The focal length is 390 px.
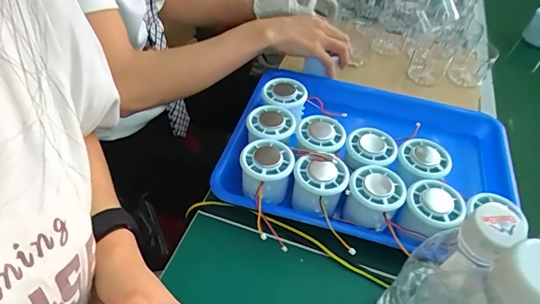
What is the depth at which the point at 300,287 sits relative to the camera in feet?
1.249

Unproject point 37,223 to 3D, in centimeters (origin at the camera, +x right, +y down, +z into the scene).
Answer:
(-14.3, 4.4, 24.3)

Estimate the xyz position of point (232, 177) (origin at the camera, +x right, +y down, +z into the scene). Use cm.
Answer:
(-4.2, 2.8, 43.1)

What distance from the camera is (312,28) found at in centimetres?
52.7

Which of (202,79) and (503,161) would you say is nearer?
(202,79)

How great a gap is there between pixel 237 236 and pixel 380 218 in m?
0.149

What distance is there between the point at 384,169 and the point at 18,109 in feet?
1.047

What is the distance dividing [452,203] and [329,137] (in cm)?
13.9

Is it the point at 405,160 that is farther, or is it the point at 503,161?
the point at 503,161

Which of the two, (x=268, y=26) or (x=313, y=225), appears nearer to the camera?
(x=313, y=225)

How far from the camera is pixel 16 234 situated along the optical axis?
232mm

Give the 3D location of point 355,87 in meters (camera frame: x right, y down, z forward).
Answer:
(0.115, -0.087, 0.531)

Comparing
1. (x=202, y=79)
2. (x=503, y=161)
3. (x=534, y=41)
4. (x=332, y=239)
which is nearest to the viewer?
(x=332, y=239)

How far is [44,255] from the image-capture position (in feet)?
0.809

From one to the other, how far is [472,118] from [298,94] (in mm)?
241

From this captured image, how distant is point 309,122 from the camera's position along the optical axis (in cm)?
44.5

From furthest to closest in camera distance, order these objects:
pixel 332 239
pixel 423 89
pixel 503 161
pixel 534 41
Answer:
pixel 534 41 → pixel 423 89 → pixel 503 161 → pixel 332 239

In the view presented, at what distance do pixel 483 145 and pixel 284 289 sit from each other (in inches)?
13.87

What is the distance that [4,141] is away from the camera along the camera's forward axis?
21.5 cm

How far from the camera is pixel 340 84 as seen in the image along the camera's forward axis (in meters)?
0.542

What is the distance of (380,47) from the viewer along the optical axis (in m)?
0.632

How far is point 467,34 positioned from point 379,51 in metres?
0.190

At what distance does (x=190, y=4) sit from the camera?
0.728m
